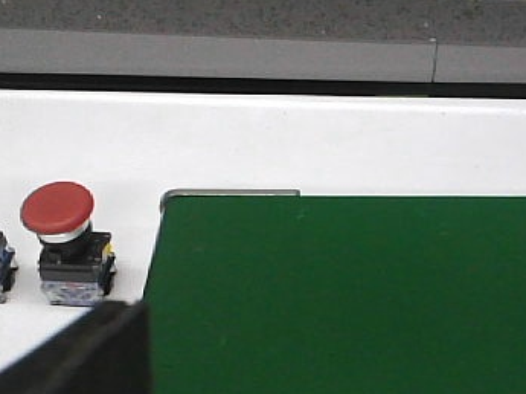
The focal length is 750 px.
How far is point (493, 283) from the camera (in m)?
0.394
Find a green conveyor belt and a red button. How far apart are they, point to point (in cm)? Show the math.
Green conveyor belt: at (317, 318), depth ≈ 37.4 cm
Red button: at (55, 208), depth ≈ 41.6 cm
Gap across the image ≈ 15.7 cm
Depth gap = 41.6 - 37.4 = 4.2 cm
Distance = √(gap across the image² + depth gap²) = √(15.7² + 4.2²) = 16.3 cm
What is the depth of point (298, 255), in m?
0.403
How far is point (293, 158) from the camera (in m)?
0.558
